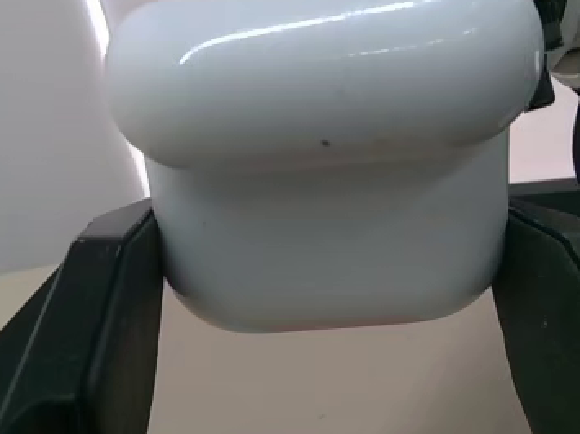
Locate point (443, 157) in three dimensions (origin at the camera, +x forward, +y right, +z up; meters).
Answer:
(0.081, 0.019, 0.008)

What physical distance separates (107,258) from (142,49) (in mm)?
25

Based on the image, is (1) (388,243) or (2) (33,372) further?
(1) (388,243)

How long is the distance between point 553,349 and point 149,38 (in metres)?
0.059

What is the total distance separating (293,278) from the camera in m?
0.091

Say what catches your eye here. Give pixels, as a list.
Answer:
- case (329, 170)

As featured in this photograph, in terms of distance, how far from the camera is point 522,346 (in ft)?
0.286

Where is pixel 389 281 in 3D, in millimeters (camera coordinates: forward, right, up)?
(91, 14, -9)

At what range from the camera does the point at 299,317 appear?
0.094 m

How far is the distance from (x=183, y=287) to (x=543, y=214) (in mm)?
50

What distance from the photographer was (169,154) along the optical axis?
0.077 meters

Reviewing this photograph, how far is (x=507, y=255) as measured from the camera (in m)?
0.091

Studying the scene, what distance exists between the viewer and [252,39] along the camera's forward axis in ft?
0.232

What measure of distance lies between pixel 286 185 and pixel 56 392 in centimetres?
3.8

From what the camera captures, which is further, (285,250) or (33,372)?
(285,250)

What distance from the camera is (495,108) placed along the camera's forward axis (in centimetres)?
7.3

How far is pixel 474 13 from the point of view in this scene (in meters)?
0.069
